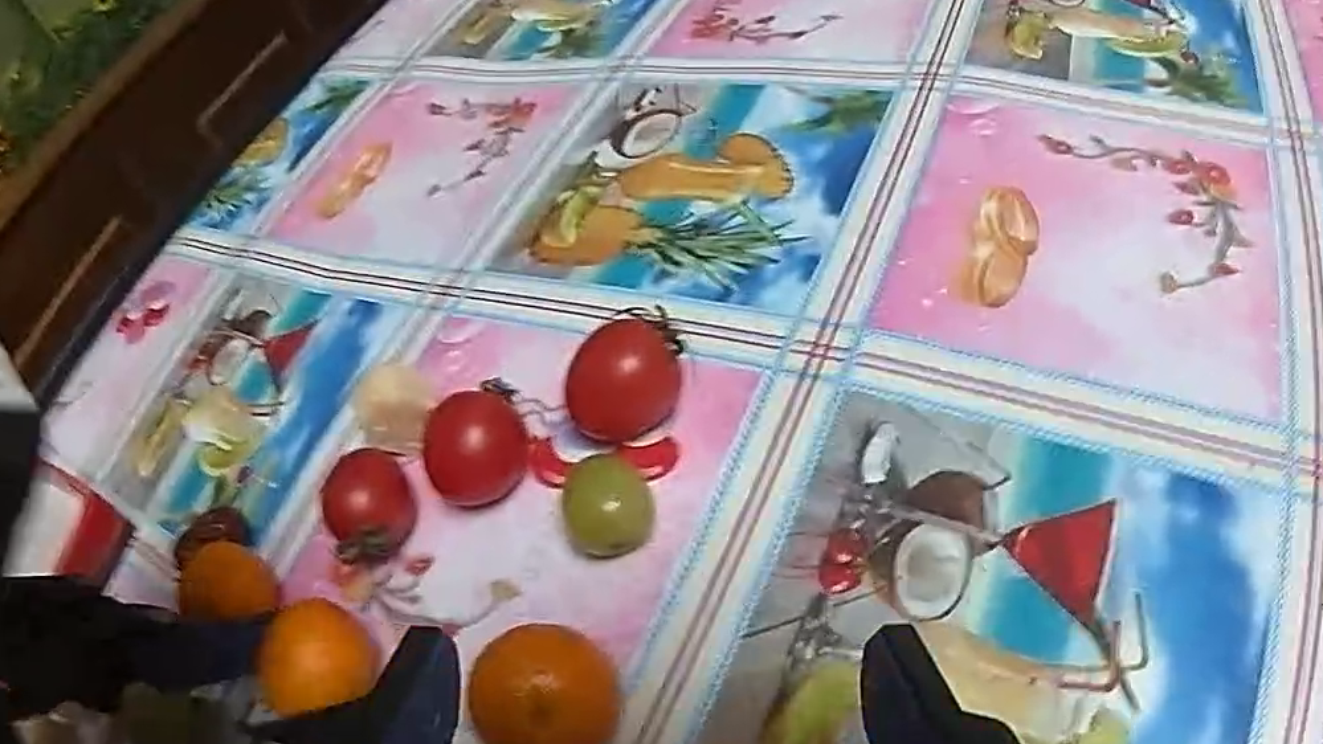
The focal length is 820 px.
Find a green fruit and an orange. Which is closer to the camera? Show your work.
Green fruit: pixel (609, 512), depth ≈ 19.6 cm
Orange: pixel (543, 691), depth ≈ 16.4 cm
Comparison: 16.4 < 19.6
Closer to the camera: orange
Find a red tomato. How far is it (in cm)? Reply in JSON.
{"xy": [367, 501], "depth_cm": 21.5}
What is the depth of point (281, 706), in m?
0.181
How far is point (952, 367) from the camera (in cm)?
20.8
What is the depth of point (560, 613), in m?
0.204
